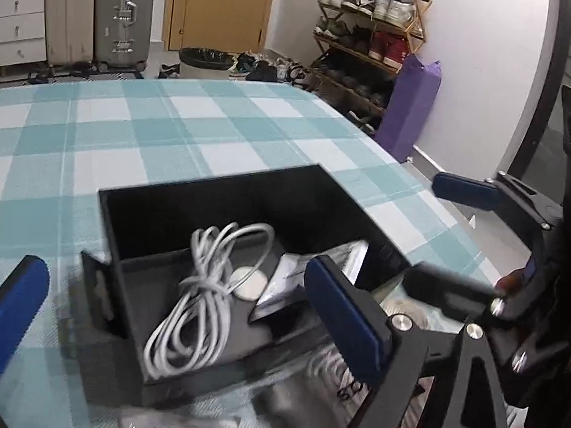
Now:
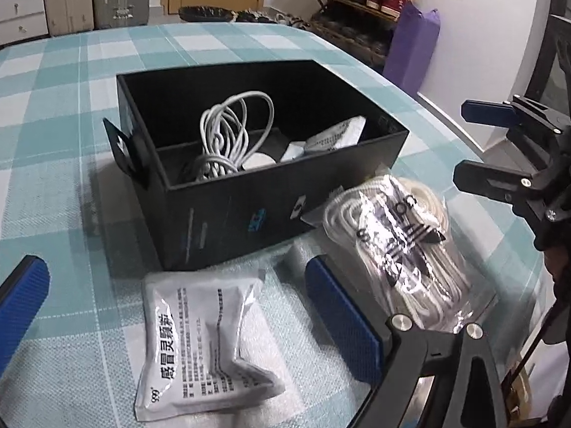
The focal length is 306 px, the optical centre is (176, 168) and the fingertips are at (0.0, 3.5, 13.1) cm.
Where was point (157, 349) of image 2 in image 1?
out of view
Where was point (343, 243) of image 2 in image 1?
[322, 396]
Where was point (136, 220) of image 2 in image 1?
[114, 343]
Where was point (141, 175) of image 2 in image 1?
[118, 324]
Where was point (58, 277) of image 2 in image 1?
[36, 395]
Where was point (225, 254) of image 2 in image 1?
[204, 389]
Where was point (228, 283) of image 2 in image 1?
[203, 427]
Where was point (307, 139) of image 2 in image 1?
[303, 255]
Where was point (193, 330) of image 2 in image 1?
out of view
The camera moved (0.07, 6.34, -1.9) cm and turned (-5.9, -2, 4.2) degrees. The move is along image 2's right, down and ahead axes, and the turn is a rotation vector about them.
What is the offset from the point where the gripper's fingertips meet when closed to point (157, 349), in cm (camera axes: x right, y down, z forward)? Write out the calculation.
Match in image 1: out of view, so can't triangulate
Estimated depth ~ 13.0 cm
Right of the camera ~ -0.9 cm
Down from the camera ~ 8.8 cm
Offset = (right, down, depth) - fingertips = (-0.9, 8.8, 13.0) - (0.0, 3.5, 13.1) = (-0.9, 5.3, -0.1) cm
Between the fingers? no
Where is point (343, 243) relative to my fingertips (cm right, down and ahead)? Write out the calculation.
Match in image 1: (322, 396)
Lens distortion: too large to triangulate
Estimated depth ~ 14.0 cm
Right of the camera ~ 8.8 cm
Down from the camera ~ 3.9 cm
Offset = (right, down, depth) - fingertips = (8.8, 3.9, 14.0) - (0.0, 3.5, 13.1) = (8.8, 0.4, 0.9) cm
Between the fingers? no
